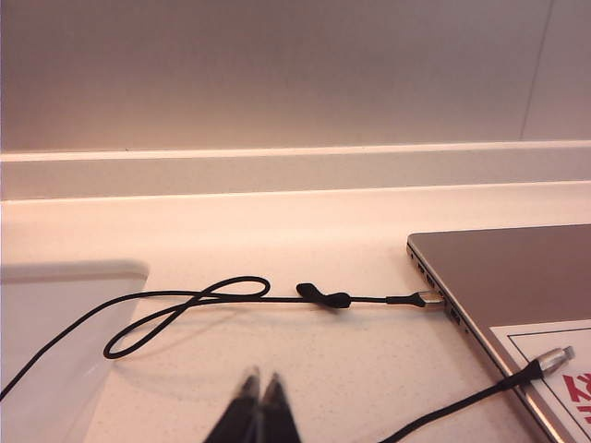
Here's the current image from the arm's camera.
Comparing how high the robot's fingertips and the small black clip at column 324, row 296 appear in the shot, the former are lower.
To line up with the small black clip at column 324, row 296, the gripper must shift right.
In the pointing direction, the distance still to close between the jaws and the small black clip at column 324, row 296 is 0.186 m.
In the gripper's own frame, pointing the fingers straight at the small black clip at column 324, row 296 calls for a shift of 0.024 m to the right and 0.124 m down.
